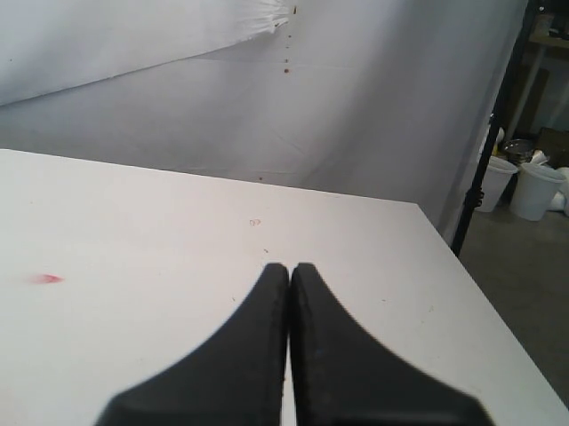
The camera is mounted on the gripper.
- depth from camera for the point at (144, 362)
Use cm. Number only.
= 35.4
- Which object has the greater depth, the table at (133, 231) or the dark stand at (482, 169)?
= dark stand
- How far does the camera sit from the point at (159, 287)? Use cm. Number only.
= 43.8
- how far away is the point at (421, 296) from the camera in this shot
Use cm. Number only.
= 50.4
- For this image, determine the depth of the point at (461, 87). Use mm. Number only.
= 960
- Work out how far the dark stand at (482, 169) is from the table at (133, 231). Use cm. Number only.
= 77.0
